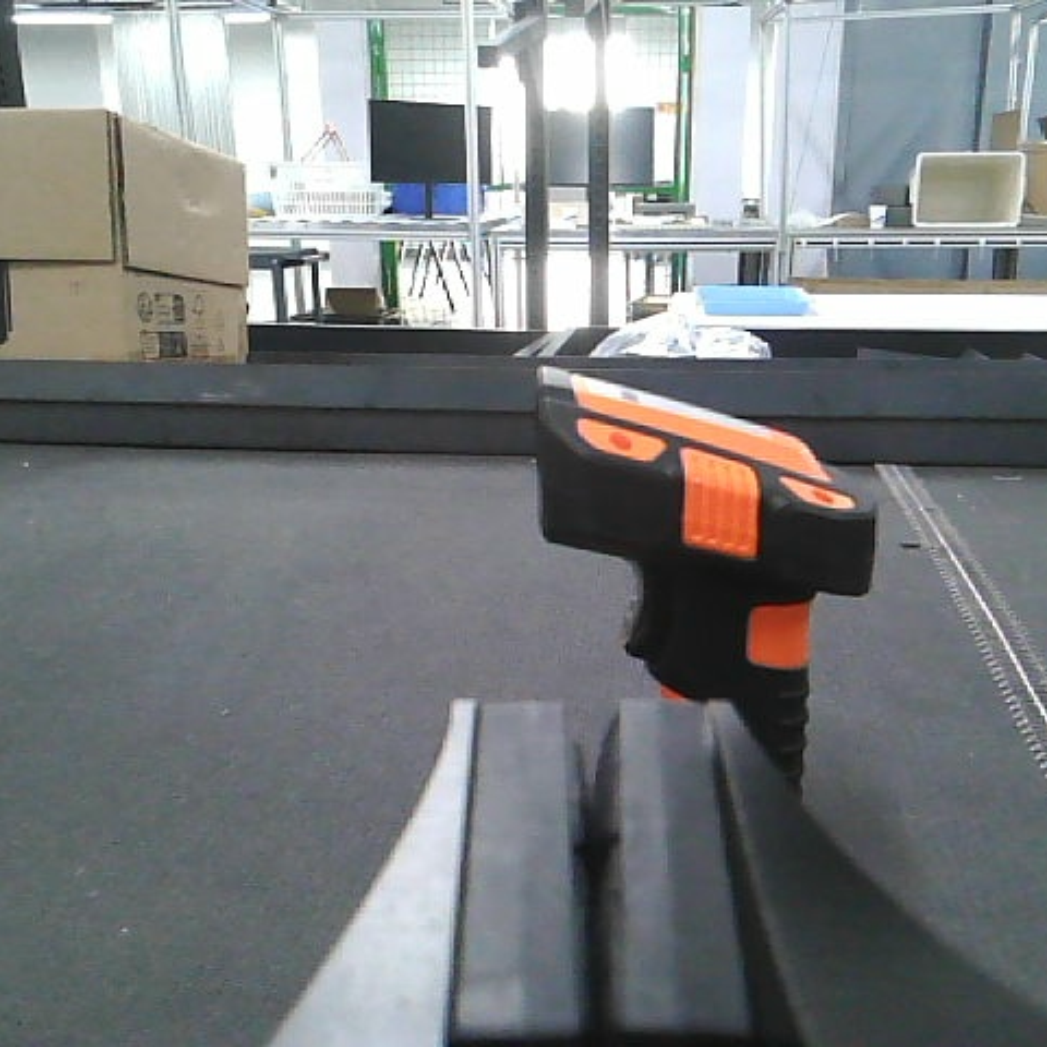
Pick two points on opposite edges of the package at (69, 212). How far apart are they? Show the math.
Real span ≈ 21.5 cm
Edges: (68, 359), (71, 112)
Span in pixels = √((71 − 68)² + (359 − 112)²) = 247 px
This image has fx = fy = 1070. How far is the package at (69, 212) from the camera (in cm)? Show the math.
Depth = focal length × real span ÷ span in pixels = 1070 × 21.5 ÷ 247 = 93.1 cm
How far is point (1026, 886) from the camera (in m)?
0.378
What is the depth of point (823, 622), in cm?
59.5
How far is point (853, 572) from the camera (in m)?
0.285
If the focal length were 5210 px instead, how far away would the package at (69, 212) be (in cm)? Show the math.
Depth = focal length × real span ÷ span in pixels = 5210 × 21.5 ÷ 247 = 453.5 cm
